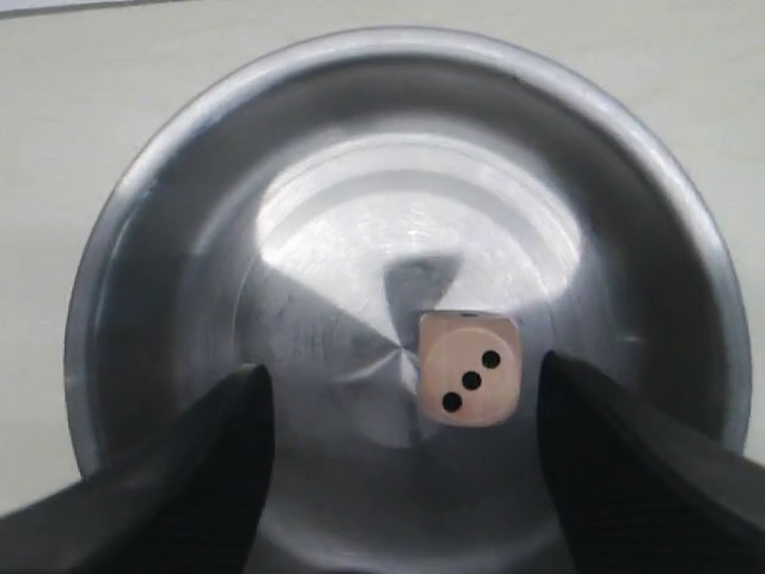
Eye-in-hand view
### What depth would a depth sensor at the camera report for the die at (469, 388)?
16cm.

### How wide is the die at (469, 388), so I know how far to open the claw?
3cm.

